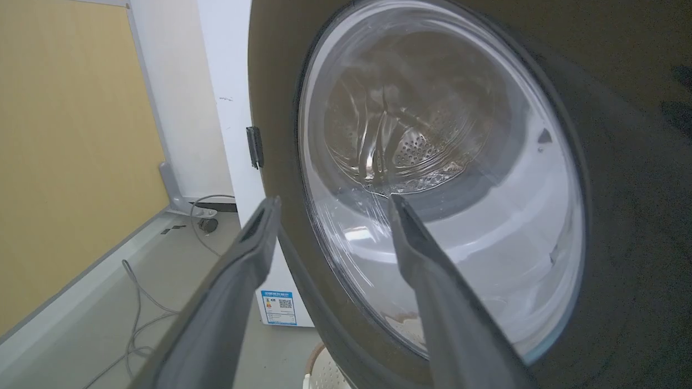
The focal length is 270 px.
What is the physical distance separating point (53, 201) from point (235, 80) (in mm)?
664

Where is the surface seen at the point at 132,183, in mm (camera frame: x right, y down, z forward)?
(-703, -37, 857)

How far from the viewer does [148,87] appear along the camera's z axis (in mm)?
884

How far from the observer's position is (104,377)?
1.799 feet

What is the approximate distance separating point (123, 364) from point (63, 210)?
0.427m

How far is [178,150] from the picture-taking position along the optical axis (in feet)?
3.283

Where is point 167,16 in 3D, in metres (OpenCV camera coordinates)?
(-0.558, -0.556, 0.795)

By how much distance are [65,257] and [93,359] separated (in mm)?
285

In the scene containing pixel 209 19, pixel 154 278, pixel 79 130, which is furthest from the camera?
pixel 154 278

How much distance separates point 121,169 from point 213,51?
0.707m

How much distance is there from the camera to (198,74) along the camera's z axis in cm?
86.9

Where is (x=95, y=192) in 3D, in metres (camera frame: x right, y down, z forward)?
(-0.723, -0.005, 0.742)

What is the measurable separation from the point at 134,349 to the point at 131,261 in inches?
14.98

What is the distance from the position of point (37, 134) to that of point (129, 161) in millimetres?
260

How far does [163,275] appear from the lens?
82.0 centimetres

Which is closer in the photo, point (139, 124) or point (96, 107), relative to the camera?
point (96, 107)

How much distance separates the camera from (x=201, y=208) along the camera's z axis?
41.21 inches

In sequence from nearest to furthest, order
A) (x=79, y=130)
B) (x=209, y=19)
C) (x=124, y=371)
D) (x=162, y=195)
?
(x=209, y=19) → (x=124, y=371) → (x=79, y=130) → (x=162, y=195)

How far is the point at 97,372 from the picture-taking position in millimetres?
556

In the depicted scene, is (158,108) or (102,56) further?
(158,108)

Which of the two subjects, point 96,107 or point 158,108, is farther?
point 158,108

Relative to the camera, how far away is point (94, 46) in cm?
69.3

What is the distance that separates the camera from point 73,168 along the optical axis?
2.229ft
